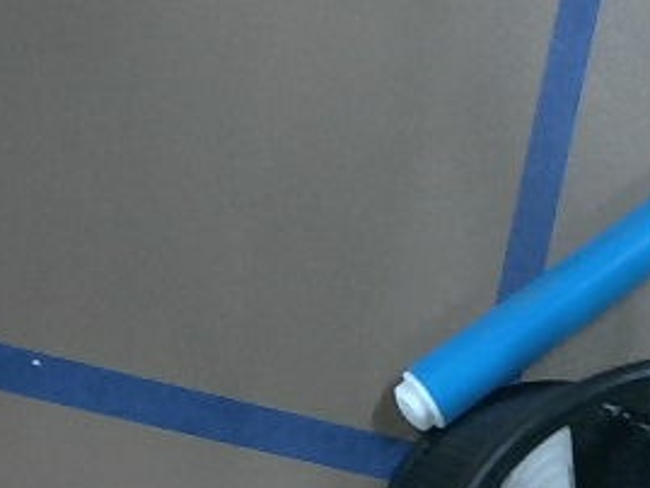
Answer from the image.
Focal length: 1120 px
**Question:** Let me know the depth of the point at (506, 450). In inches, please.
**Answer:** 7.3 in

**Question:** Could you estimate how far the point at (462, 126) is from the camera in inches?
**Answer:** 10.5 in

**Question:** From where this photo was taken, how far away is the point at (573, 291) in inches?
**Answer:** 9.8 in

